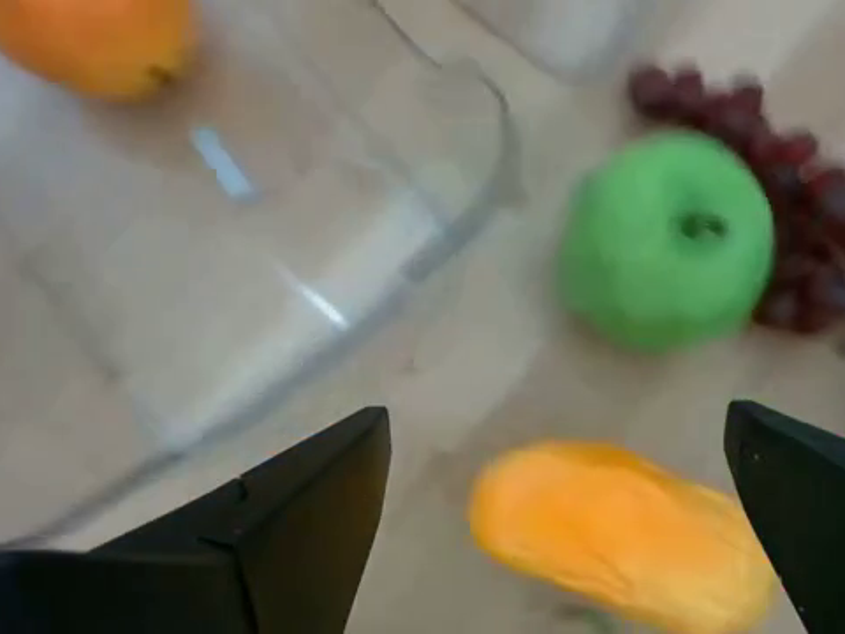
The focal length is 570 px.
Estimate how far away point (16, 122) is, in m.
0.25
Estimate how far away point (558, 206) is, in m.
0.27
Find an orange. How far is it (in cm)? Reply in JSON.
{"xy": [87, 41], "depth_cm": 21.3}
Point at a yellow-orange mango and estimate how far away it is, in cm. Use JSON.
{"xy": [620, 527], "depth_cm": 20.4}
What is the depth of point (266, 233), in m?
0.25
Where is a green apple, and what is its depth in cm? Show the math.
Pixel: (666, 245)
Edges: (622, 346), (714, 142)
Size in pixels = sqrt((714 - 622)**2 + (346 - 142)**2) = 224 px
Physical size ~ 8.0 cm
Distance from the camera = focal length * physical size / size in pixels = 570 * 8.0 / 224 = 20.4 cm
